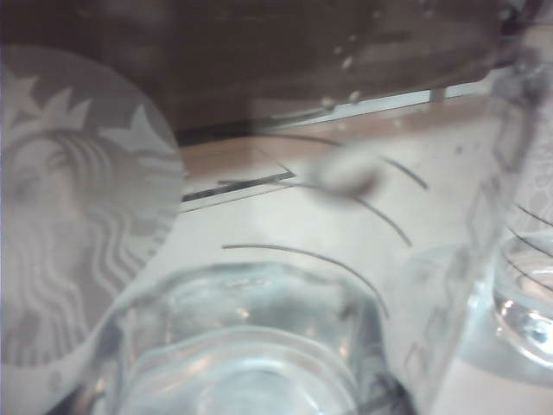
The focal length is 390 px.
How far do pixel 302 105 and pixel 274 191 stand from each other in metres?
0.179

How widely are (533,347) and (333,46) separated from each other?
38.5 cm

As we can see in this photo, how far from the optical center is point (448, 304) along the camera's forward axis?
0.684 feet

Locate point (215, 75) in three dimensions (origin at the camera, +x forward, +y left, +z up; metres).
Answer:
(0.409, 0.071, 0.138)

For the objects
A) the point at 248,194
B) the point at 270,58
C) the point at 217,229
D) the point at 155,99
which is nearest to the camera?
the point at 217,229

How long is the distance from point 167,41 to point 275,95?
0.133 metres

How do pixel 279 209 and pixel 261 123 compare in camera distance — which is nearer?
pixel 279 209

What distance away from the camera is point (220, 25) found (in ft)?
1.271

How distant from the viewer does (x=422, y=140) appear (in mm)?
455

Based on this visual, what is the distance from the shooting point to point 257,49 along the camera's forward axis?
418 millimetres

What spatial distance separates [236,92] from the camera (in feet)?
1.408

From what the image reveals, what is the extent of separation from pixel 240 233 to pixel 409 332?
136 mm

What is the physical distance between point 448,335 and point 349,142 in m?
0.296

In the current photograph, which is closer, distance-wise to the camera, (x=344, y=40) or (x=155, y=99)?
(x=155, y=99)

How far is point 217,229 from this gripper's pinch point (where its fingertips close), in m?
0.198

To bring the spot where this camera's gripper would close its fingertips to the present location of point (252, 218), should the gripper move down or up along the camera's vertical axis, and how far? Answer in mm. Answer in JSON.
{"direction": "up", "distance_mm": 30}

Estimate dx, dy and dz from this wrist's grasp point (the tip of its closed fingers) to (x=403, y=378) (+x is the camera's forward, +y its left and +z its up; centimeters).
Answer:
(7.3, -6.0, -3.4)

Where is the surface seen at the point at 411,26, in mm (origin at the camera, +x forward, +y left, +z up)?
(504, -163, 233)

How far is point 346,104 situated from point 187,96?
20.9 centimetres

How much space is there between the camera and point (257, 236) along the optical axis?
0.914ft

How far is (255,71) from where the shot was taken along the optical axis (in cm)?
42.8

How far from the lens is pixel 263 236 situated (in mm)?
279

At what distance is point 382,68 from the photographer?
20.15 inches

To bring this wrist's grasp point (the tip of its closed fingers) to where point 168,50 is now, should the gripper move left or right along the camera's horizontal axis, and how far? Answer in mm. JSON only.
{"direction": "left", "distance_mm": 101}

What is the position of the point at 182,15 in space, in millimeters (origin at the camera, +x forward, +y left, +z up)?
(367, 94, 179)

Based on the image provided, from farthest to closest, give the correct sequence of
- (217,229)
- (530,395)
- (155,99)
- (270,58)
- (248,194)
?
(270,58) → (155,99) → (248,194) → (217,229) → (530,395)

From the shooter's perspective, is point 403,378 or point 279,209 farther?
point 279,209
